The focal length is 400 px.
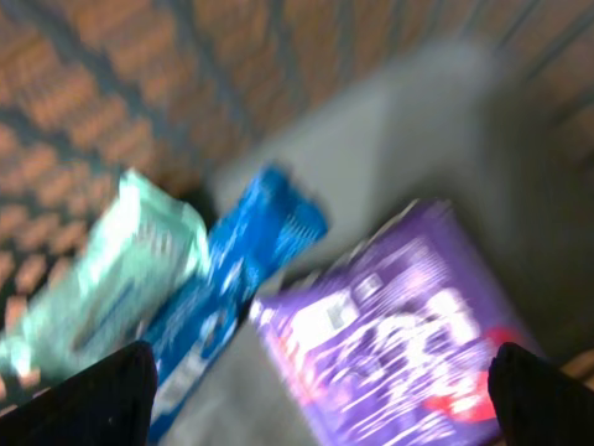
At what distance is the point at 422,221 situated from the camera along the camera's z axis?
220mm

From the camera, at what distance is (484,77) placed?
28.1 cm

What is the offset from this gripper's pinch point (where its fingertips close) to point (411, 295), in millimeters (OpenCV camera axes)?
(57, 5, 117)

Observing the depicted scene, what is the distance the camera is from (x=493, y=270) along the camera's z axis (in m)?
0.27

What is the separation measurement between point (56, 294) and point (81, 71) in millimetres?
133

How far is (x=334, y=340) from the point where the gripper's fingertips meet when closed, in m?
0.12

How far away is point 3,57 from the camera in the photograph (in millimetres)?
127

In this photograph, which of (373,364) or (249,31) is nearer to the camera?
(249,31)

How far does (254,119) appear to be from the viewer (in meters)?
0.24

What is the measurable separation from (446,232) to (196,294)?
0.16 m

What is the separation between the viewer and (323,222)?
27.1cm

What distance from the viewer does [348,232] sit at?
0.28 m

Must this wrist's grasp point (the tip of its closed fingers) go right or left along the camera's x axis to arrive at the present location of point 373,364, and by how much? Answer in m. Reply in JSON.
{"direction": "right", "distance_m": 0.036}

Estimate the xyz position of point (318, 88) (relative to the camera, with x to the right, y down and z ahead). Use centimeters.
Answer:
(1.4, -8.5, 25.3)

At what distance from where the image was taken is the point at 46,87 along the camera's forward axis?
0.14m

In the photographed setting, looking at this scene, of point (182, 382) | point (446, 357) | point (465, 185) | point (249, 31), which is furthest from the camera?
point (465, 185)

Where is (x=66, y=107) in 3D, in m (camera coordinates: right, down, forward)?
(-0.088, -0.044, 0.158)

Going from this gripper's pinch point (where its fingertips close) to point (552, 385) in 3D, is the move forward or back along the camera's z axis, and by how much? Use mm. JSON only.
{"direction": "back", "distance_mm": 25}

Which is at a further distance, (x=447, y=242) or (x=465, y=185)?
(x=465, y=185)

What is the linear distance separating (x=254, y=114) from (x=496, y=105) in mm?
175

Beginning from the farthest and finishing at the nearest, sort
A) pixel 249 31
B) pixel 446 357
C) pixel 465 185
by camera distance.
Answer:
pixel 465 185 → pixel 446 357 → pixel 249 31

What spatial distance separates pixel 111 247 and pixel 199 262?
0.06m

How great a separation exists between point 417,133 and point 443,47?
64 mm

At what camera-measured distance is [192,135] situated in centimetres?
22.3

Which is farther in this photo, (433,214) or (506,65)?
(506,65)

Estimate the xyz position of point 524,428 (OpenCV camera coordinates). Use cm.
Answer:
(4.7, 4.3, 8.0)

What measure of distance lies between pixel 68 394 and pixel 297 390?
162 millimetres
